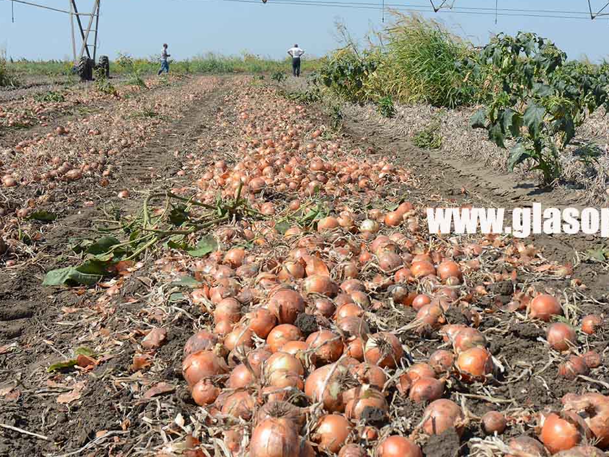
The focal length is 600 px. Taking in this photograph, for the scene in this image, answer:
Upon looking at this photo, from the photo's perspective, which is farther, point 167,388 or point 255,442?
point 167,388

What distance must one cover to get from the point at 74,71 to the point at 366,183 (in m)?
22.7

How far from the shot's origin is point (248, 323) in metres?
2.51

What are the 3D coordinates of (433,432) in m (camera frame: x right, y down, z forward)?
(0.41, 0.64, 1.89)

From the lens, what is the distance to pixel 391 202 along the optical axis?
16.2ft

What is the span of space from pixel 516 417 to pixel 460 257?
5.31 ft

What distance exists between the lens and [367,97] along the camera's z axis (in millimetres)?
14441

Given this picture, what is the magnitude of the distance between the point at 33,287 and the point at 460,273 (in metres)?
2.70

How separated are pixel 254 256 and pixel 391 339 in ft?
4.61

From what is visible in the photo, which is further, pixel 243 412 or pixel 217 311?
pixel 217 311

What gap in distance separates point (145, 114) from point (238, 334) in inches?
419

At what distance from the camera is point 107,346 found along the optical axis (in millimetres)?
3003

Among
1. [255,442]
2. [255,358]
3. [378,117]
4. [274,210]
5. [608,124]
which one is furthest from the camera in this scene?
[378,117]

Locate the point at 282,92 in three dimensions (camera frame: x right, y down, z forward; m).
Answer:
(-0.62, -3.94, 17.50)

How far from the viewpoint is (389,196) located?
5.36m

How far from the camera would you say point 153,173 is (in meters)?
7.54

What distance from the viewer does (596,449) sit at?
5.71ft

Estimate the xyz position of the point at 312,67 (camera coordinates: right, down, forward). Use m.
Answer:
(0.61, -11.23, 41.80)

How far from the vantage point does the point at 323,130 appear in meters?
9.11

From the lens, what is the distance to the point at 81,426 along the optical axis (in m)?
2.35

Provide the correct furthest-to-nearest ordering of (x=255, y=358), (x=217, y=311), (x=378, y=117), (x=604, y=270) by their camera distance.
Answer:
(x=378, y=117) > (x=604, y=270) > (x=217, y=311) > (x=255, y=358)

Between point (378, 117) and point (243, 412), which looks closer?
point (243, 412)

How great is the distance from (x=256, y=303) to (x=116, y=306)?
3.49 feet
